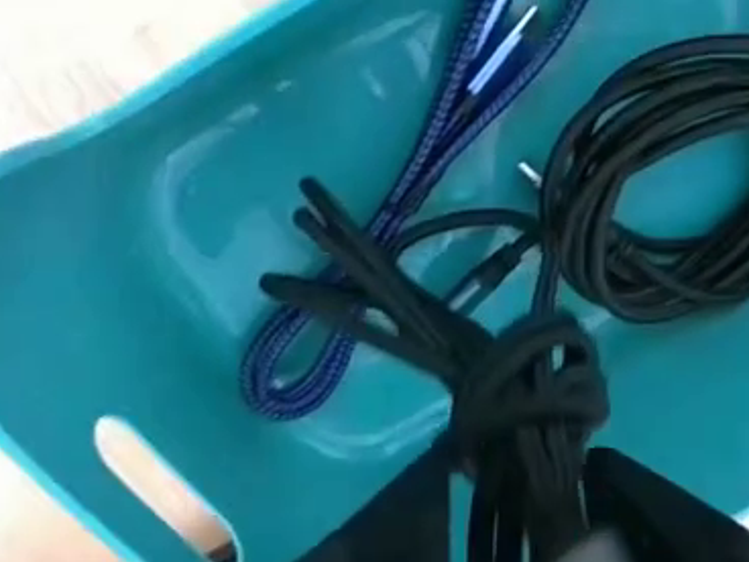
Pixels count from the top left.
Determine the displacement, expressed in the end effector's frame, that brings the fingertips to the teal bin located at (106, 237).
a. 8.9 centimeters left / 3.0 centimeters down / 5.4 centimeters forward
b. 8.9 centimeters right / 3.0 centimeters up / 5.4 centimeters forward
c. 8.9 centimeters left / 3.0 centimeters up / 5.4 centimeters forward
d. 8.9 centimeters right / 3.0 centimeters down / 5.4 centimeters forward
c. 8.9 centimeters left / 3.0 centimeters up / 5.4 centimeters forward
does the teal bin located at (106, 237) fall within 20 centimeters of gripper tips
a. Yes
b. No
a. Yes
